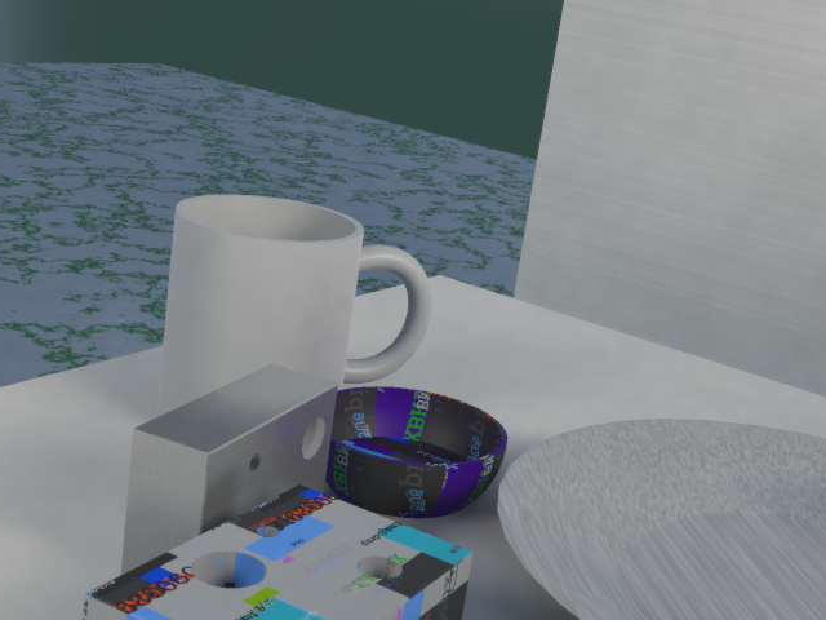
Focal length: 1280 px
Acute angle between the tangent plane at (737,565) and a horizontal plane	0°
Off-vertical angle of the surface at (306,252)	0°
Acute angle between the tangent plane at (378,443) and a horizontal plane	0°
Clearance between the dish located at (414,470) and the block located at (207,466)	9 millimeters
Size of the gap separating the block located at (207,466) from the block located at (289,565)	7 millimeters
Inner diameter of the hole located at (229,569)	19 millimeters
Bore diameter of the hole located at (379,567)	12 millimeters
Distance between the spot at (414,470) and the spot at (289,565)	99 millimeters
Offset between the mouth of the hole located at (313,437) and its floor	3 millimeters
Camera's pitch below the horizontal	17°
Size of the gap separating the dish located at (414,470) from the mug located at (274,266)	4 millimeters
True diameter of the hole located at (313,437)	15 millimeters
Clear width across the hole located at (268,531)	6 millimeters
